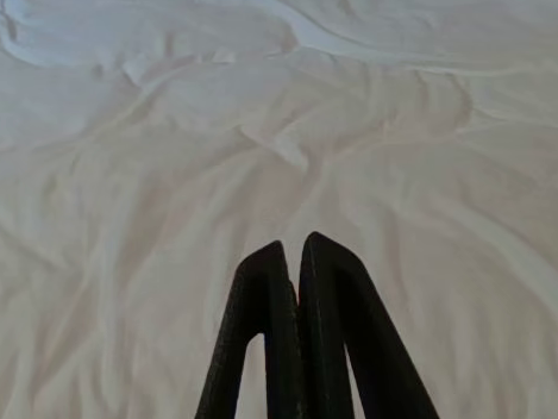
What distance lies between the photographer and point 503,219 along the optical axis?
1.869 ft

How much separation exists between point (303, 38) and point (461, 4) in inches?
7.44

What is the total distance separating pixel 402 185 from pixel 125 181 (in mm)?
212

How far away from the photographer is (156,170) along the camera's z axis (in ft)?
1.991

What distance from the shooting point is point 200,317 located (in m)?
0.482

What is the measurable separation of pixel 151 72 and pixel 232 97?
0.308 feet

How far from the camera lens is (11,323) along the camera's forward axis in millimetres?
476

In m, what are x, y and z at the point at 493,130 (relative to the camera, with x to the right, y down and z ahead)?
(0.177, -0.064, 0.670)

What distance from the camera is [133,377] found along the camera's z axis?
1.482 feet

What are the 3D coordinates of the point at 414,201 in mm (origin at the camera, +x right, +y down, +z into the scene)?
(98, -4, 583)

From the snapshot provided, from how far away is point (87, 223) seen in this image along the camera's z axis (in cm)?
55.1

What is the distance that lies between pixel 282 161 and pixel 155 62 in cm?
21.0

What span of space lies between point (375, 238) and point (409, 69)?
0.869 feet

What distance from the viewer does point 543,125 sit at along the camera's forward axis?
2.208 ft

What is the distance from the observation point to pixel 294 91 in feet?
2.367

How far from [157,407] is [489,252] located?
0.252 metres

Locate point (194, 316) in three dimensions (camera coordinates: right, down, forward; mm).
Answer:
(-55, 68, 483)

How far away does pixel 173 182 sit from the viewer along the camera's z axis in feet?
1.953
